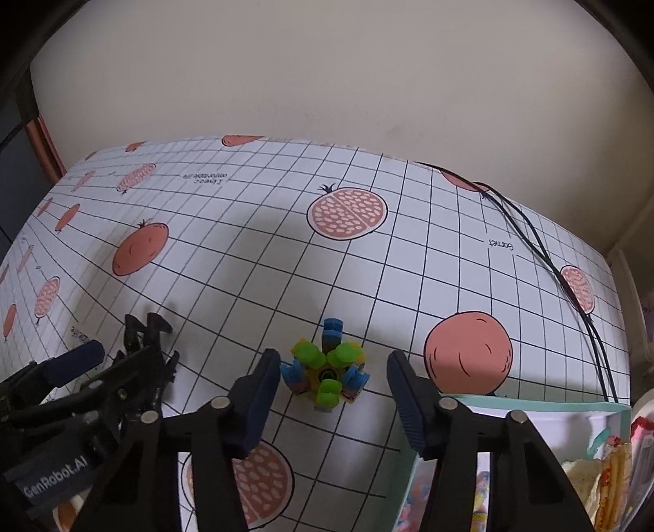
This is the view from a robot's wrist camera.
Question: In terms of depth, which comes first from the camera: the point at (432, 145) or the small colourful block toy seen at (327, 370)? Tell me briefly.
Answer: The small colourful block toy seen at (327, 370) is closest.

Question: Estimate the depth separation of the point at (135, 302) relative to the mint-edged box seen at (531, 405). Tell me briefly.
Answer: Something like 2.3 inches.

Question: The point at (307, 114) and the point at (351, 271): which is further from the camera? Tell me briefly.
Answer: The point at (307, 114) is further away.

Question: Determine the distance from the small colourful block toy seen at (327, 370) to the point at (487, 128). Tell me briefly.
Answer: It comes to 13.2 inches.

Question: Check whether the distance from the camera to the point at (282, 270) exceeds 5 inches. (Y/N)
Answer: Y

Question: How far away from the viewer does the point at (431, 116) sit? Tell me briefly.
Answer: 9.8 inches or so.

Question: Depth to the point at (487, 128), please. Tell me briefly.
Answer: Maybe 8.9 inches.

